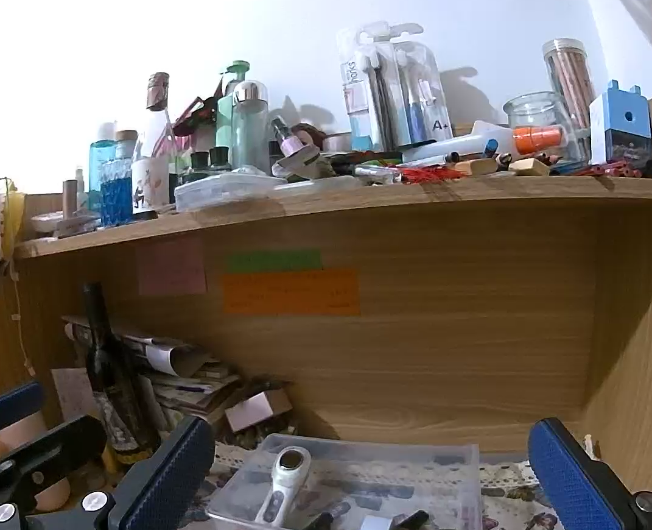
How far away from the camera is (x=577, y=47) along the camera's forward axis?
0.305 meters

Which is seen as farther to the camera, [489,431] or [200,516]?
[489,431]

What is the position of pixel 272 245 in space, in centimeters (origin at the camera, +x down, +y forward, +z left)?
(-2.8, 51.8, 7.4)

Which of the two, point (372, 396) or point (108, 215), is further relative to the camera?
point (372, 396)

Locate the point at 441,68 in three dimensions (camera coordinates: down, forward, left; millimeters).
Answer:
(-270, 441, -145)

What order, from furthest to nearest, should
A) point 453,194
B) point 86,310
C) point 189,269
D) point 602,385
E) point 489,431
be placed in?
1. point 189,269
2. point 489,431
3. point 86,310
4. point 602,385
5. point 453,194

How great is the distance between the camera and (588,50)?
36.9 cm

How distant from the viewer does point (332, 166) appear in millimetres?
275

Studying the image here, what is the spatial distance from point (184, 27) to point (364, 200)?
0.568 meters

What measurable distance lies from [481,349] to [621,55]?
45.1 cm

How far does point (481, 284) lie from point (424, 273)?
0.246 feet

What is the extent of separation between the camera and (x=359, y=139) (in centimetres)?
40.9

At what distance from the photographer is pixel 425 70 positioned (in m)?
0.401

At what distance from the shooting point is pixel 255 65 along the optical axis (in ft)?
1.694

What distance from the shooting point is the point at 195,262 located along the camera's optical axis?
560mm

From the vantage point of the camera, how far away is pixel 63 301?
1.668 ft

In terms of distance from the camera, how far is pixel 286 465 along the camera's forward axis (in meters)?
0.387

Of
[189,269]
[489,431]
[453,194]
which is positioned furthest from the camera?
[189,269]

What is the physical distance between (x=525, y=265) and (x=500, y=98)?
0.733 feet

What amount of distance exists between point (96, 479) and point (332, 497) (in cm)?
37.7

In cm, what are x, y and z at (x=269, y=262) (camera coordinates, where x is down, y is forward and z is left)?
(-0.5, 52.3, 7.8)

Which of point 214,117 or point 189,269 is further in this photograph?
point 189,269

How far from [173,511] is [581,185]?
0.277 meters
